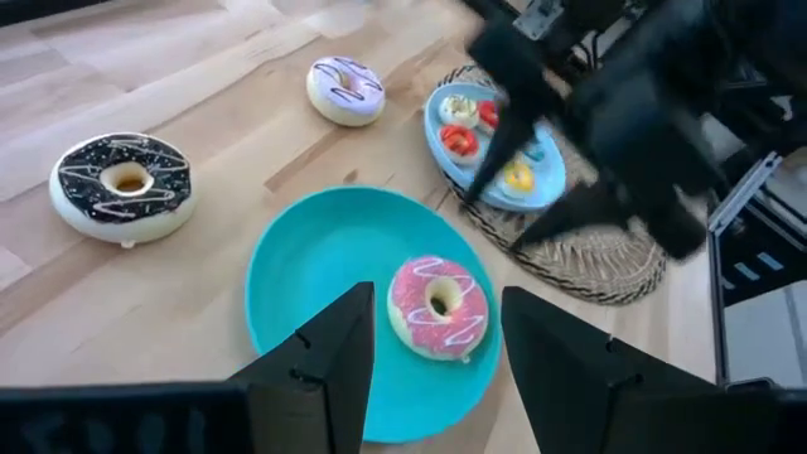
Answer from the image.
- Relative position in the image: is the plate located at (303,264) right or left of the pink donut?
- left
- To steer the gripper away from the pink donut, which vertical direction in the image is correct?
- up
